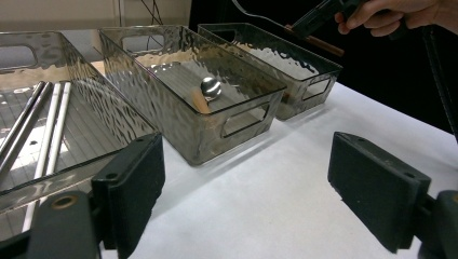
Q: Would you say the spoon is wider than 5cm? Reply YES or NO.
A: NO
Q: i need the depth for the spoon
A rough figure will do.
A: Approximately 38cm
